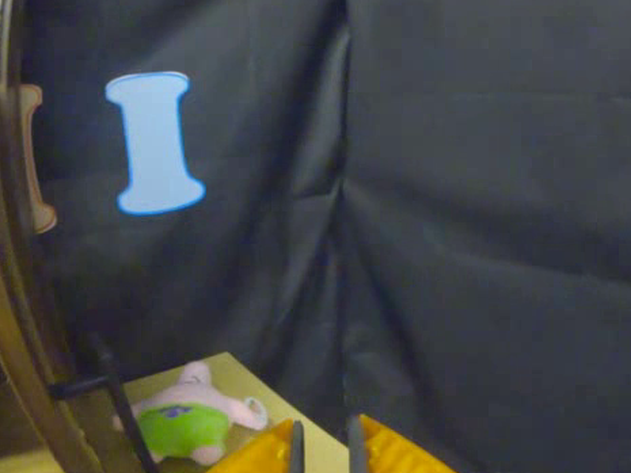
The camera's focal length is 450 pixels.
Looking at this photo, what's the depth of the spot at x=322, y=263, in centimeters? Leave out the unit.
106.7

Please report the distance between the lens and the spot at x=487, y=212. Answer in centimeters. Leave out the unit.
75.7

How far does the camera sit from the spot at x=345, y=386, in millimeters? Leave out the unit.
1189

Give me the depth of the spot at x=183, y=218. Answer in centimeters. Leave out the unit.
83.1

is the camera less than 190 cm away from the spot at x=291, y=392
yes

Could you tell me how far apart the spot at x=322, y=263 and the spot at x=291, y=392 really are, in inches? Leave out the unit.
15.9

